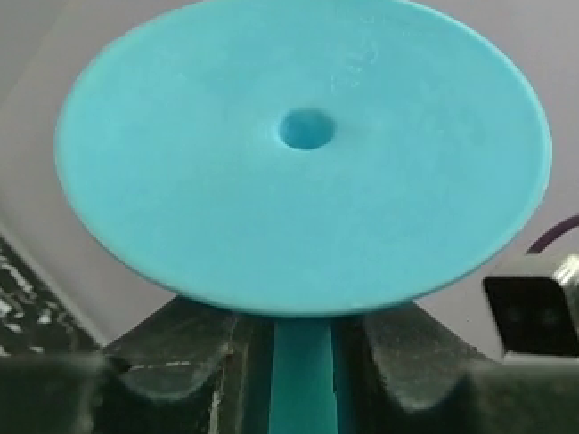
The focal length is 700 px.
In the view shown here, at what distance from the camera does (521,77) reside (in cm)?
10.7

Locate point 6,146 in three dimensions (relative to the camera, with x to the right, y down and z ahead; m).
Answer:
(-0.365, -0.091, 0.904)

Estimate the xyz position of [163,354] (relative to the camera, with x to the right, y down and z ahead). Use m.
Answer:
(-0.015, 0.016, 0.086)

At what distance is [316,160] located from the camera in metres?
0.100

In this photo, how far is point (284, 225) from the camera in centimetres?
9.4

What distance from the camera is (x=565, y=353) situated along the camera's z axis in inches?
12.19

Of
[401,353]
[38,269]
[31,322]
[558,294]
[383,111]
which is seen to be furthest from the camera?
[38,269]

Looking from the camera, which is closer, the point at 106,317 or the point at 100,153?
the point at 100,153

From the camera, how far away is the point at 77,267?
2.862 ft

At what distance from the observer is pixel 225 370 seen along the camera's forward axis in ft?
0.260

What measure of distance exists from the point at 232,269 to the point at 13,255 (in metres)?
0.809

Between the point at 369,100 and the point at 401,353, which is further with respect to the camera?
the point at 369,100

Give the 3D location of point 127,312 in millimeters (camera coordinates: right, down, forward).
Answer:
(-193, 113, 853)

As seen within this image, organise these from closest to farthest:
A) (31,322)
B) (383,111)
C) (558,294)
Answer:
(383,111)
(558,294)
(31,322)

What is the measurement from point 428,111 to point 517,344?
9.77 inches

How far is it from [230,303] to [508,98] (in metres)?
0.052

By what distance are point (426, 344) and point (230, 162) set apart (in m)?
0.037

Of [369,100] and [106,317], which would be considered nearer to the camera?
[369,100]

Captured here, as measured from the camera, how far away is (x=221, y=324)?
0.095m

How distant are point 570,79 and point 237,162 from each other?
584 millimetres

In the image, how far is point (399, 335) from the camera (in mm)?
91

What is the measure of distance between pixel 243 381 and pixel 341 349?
0.024m

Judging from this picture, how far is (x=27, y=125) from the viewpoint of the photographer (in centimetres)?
88.4
